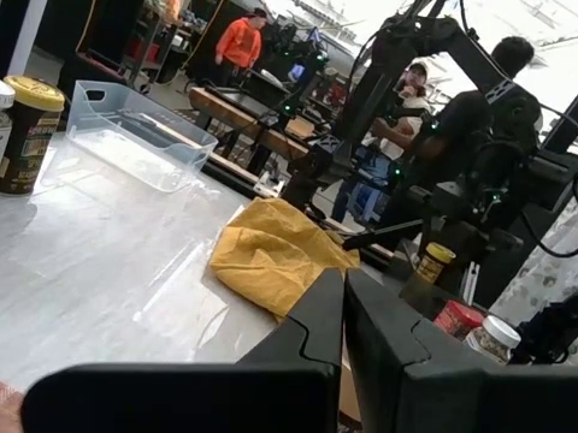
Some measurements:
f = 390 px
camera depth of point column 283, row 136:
1.8 meters
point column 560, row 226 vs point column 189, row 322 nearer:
point column 189, row 322
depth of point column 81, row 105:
0.6 meters
